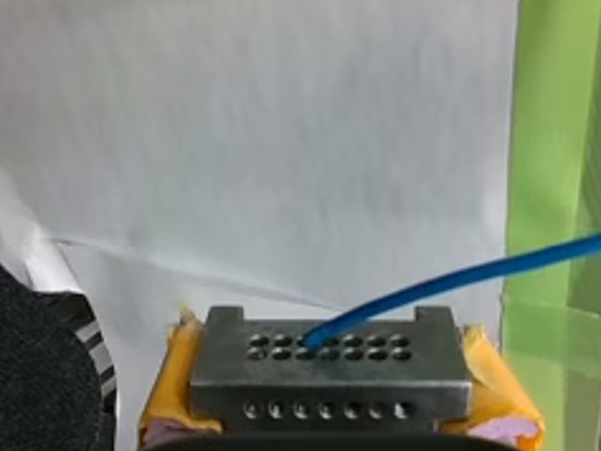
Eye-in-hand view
Q1. Report the depth value at the surface at (176, 158). Measure in metres.
A1. 0.360 m

Q2. Along the viewing direction, how far away is the surface at (214, 224)? Measure in metres.
A2. 0.367 m

Q3. Is the distance from the camera to the surface at (237, 168) smaller than the distance from the camera to the surface at (549, 176)? Reply YES or NO.
A3. NO

Q4. What's the depth of the surface at (158, 51) in this frame? Measure in metres.
A4. 0.330 m

